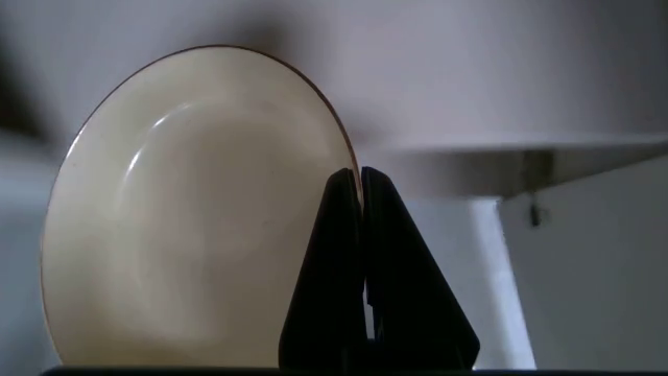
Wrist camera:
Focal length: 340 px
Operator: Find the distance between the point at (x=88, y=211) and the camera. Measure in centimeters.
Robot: Approx. 15.7 cm
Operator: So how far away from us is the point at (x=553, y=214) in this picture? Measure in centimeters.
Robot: Approx. 31.4 cm
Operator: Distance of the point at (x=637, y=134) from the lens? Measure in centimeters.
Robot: Approx. 18.7 cm
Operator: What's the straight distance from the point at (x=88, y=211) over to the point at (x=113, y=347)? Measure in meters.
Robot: Approx. 0.062 m
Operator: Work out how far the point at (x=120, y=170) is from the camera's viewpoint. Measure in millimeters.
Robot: Approx. 163 mm
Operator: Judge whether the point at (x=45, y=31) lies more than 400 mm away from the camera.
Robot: Nope
